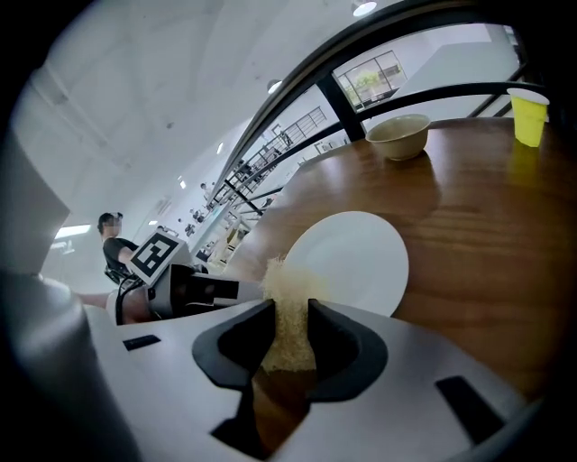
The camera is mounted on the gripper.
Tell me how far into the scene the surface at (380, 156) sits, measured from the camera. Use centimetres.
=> 21.9 centimetres or so.
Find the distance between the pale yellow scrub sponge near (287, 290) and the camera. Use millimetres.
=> It's 106 millimetres away.
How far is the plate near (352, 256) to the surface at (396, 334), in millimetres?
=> About 97 millimetres.
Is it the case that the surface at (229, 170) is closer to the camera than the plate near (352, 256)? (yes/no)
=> No.
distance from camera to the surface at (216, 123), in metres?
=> 2.749 metres or so.
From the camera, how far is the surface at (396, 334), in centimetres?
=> The surface at (396, 334) sits about 4.7 centimetres away.
